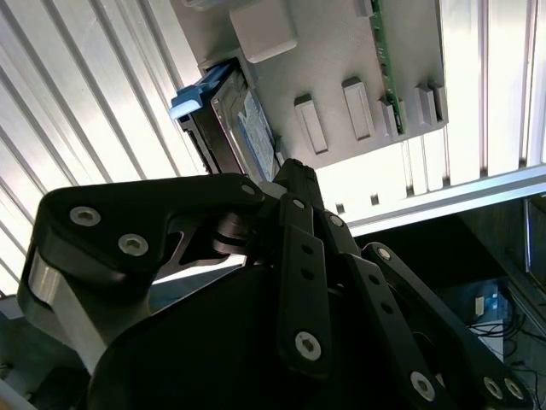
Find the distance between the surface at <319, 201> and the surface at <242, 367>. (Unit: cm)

8.4 cm

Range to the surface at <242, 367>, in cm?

6.4 cm

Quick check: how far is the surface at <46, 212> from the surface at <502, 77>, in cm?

37.7 cm

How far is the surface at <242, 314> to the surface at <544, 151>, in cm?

40.6 cm

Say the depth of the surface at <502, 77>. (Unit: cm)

31.2 cm

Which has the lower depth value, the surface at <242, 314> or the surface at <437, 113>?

the surface at <242, 314>

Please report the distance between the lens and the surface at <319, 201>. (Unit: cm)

13.8 cm

